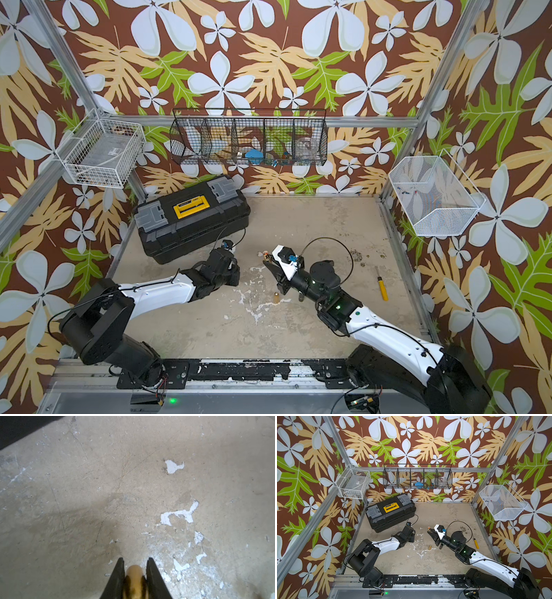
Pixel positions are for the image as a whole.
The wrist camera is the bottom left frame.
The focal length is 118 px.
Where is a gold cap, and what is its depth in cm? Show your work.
Pixel: (134, 582)
Endpoints: (124, 585), (147, 585)
Apparent span = 147 - 124 = 23 px
Real span ≈ 1.4 cm
Depth = focal length * real span / apparent span = 118 * 1.4 / 23 = 7.2 cm
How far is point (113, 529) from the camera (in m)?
0.142
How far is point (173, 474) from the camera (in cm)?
17.3
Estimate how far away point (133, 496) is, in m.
0.155
